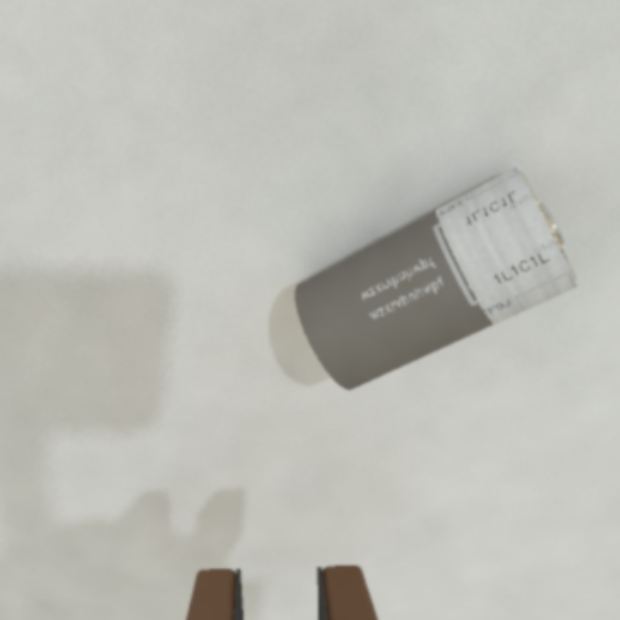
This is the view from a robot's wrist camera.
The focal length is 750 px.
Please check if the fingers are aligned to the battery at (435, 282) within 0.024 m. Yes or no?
no
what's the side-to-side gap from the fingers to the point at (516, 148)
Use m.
right 0.046 m
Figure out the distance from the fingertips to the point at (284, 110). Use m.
0.092 m
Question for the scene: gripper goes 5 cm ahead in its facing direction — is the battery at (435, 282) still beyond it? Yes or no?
no
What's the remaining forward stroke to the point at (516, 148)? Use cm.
5.0 cm
